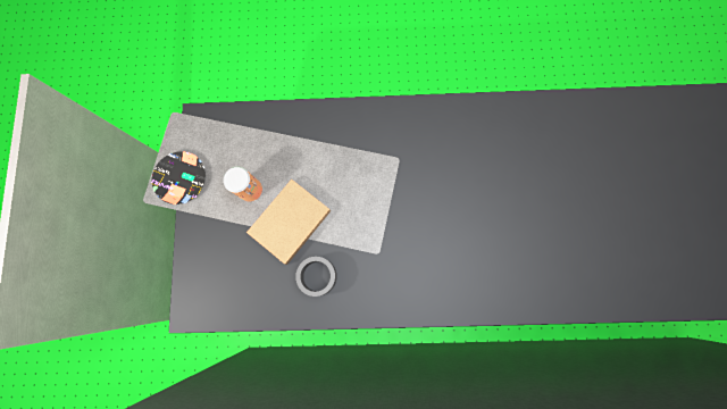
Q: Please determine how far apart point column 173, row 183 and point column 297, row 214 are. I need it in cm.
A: around 36 cm
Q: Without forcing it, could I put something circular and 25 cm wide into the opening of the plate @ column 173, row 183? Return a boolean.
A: false
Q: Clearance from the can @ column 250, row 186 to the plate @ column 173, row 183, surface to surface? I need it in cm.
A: around 9 cm
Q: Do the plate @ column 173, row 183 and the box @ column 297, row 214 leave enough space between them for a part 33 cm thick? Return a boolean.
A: false
